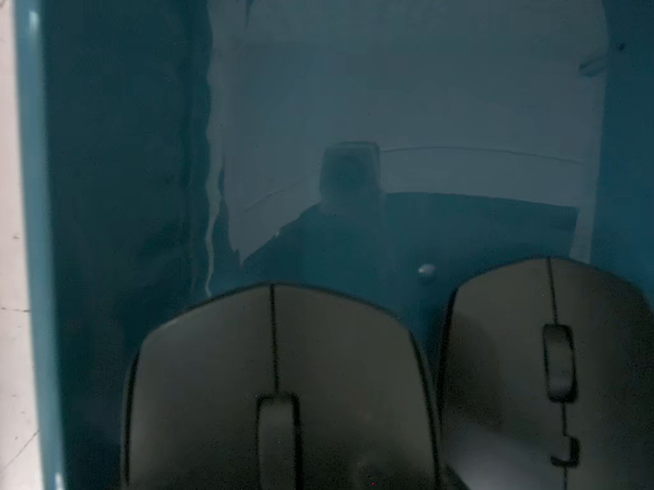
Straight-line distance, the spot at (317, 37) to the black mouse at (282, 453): 10 centimetres.
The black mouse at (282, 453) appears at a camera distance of 7 centimetres.
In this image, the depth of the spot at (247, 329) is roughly 7 centimetres.
